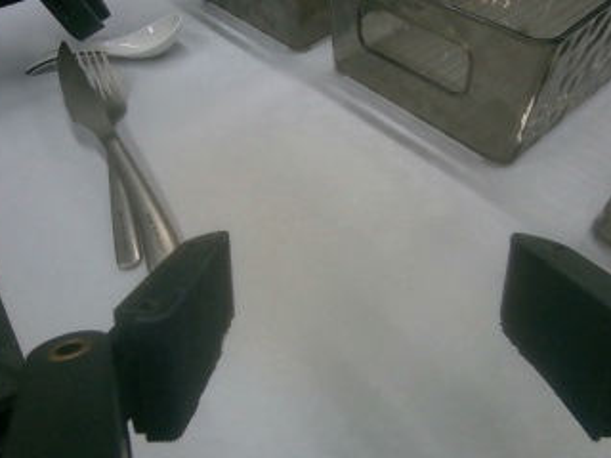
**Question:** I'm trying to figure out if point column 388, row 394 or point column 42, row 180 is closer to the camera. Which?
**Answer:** point column 388, row 394

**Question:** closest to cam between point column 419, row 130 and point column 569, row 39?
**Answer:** point column 569, row 39

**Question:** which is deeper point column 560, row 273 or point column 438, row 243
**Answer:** point column 438, row 243

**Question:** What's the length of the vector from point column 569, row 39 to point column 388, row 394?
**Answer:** 6.9 in

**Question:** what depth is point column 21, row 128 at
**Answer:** 12.0 in

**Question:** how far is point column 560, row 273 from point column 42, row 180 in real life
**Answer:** 11.4 in

